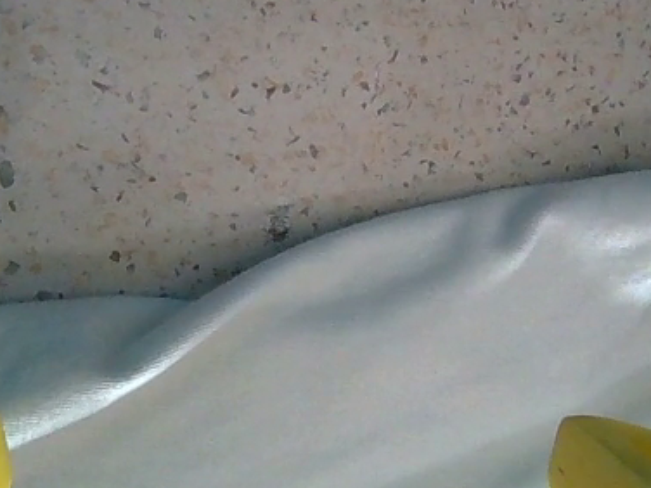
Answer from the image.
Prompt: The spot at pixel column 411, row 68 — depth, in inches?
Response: ~6.8 inches

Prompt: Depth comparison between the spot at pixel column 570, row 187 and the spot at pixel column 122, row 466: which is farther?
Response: the spot at pixel column 570, row 187

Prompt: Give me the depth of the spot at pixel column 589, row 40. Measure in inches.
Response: ~7.9 inches

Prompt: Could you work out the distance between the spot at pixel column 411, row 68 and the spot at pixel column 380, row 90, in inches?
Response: ~0.4 inches

